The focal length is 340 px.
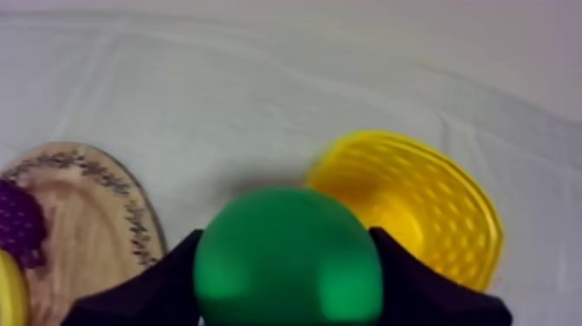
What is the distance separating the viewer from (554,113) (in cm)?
41.7

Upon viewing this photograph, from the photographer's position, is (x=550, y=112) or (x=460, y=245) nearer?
(x=460, y=245)

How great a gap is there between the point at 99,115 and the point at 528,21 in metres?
0.53

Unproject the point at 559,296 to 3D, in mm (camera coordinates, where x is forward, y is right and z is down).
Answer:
(340, 361, 185)

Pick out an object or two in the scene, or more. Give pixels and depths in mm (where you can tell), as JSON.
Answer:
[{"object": "green pear", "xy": [287, 257]}, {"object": "yellow basket", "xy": [408, 209], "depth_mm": 346}]

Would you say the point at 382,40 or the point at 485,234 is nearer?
the point at 485,234

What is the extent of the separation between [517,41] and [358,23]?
0.21m

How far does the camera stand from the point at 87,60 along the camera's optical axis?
0.37m

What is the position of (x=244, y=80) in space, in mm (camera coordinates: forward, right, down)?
(380, -65, -98)

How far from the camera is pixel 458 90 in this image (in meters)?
0.41

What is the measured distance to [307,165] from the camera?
35.8 cm

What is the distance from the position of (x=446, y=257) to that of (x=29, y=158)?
49.1 centimetres

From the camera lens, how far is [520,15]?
305 mm

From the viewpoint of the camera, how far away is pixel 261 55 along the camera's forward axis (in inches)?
15.40

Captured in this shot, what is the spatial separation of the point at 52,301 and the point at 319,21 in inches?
18.35

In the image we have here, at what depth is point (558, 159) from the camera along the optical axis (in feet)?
1.30

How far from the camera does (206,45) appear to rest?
39.0cm

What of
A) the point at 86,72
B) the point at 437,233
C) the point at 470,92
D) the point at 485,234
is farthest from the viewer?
the point at 470,92
